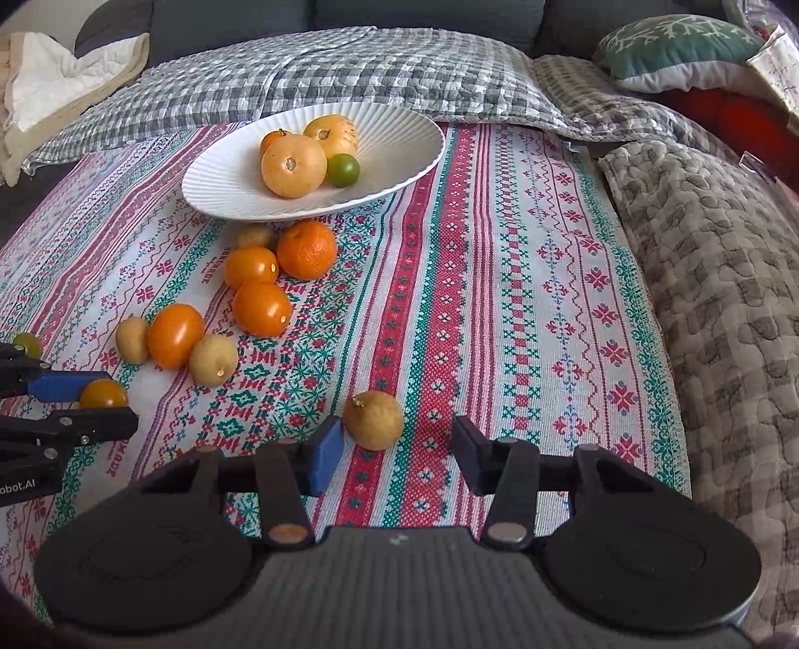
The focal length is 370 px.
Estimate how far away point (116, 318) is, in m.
0.212
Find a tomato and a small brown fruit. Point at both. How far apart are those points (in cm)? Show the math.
Tomato: at (103, 394), depth: about 15.1 cm
Small brown fruit: at (374, 420), depth: about 15.0 cm
Gap across the image: about 14.8 cm
Depth gap = 15.1 - 15.0 = 0.1 cm
Total distance = sqrt(gap across the image^2 + depth gap^2) = sqrt(14.8^2 + 0.1^2) = 14.8 cm
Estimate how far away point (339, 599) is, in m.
0.042
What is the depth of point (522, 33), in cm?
58.8
